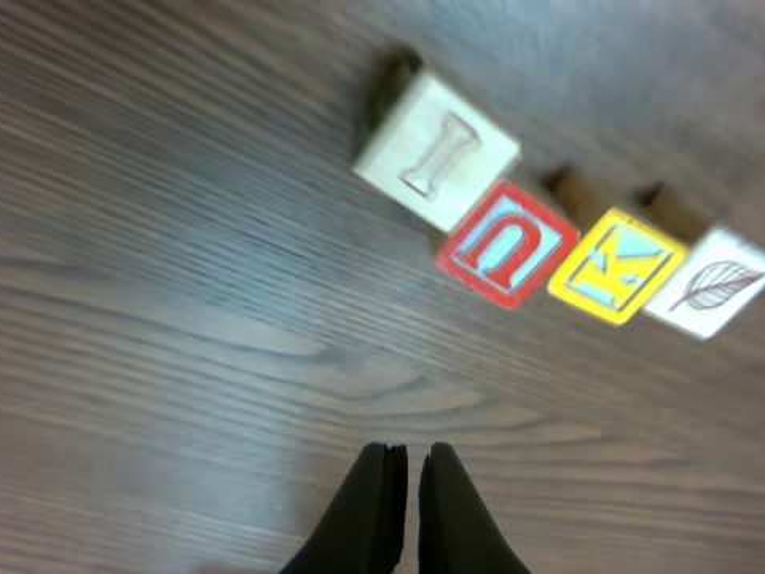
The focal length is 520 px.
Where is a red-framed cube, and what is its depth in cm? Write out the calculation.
Location: (512, 241)
Opposite edges: (472, 287), (543, 206)
Size in the image = sqrt((543 - 472)^2 + (287 - 206)^2) = 108 px
Actual size: about 2.9 cm
Depth = focal length * actual size / size in the image = 520 * 2.9 / 108 = 14.0 cm
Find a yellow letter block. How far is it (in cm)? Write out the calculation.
Location: (625, 257)
Opposite edges: (583, 309), (651, 227)
Size in the image = sqrt((651 - 583)^2 + (309 - 227)^2) = 107 px
Actual size: about 2.9 cm
Depth = focal length * actual size / size in the image = 520 * 2.9 / 107 = 14.1 cm
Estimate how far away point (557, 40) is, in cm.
13.8
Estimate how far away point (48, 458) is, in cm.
21.5
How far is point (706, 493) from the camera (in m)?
0.259
